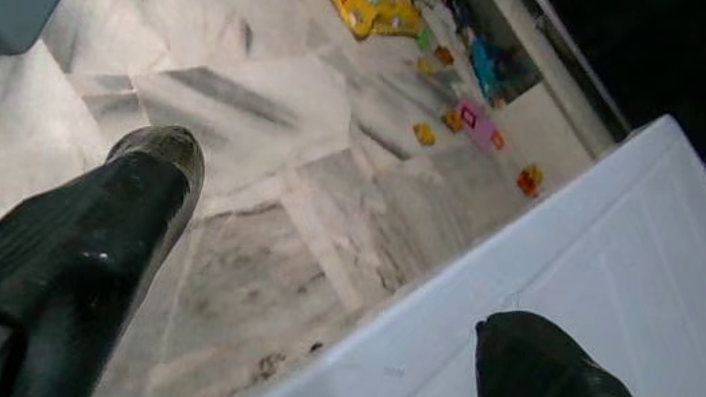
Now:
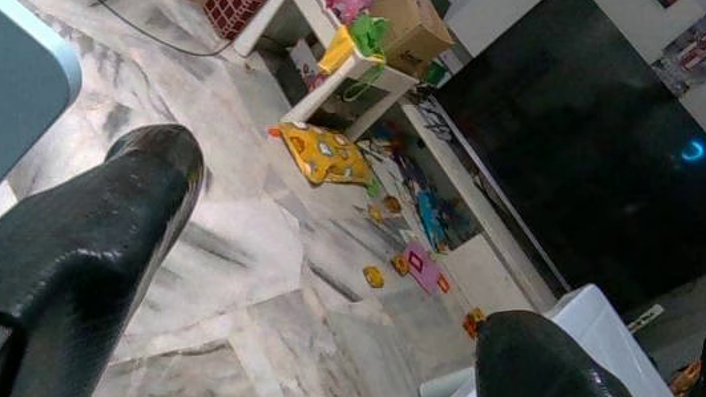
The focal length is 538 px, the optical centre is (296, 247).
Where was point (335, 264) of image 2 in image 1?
[384, 122]
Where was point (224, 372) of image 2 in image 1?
[277, 231]
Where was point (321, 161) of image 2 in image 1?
[366, 10]
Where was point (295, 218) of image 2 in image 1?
[341, 75]
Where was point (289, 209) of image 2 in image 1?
[334, 65]
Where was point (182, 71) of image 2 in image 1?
out of view
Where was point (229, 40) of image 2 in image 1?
out of view
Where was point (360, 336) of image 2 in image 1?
[411, 194]
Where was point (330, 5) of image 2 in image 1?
out of view
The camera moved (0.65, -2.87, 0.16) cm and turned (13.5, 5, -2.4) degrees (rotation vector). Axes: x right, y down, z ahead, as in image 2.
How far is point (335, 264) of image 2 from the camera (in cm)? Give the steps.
Same point in image 1: (384, 122)
Lens distortion: small
With the camera's turn undone = (384, 122) rotated by (-13.5, -5, 2.4) degrees = (337, 254)
Disparity in y = 254 - 264 = -10 px
Pixels from centre = 254 - 247 = 7 px
Depth = (focal length * move down - pixels from centre * move ahead) / disparity = (538 * (-2.87) - 7 * 0.16) / (-10) = (-1544.06 - 1.12) / (-10) = -1545.18 / (-10) = 154.5 cm
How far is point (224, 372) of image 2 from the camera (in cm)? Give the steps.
Same point in image 1: (277, 231)
Lens distortion: small
With the camera's turn undone = (277, 231) rotated by (-13.5, -5, 2.4) degrees = (227, 358)
Disparity in y = 358 - 372 = -14 px
Pixels from centre = 358 - 247 = 111 px
Depth = (focal length * move down - pixels from centre * move ahead) / disparity = (538 * (-2.87) - 111 * 0.16) / (-14) = (-1544.06 - 17.76) / (-14) = -1561.82 / (-14) = 111.6 cm
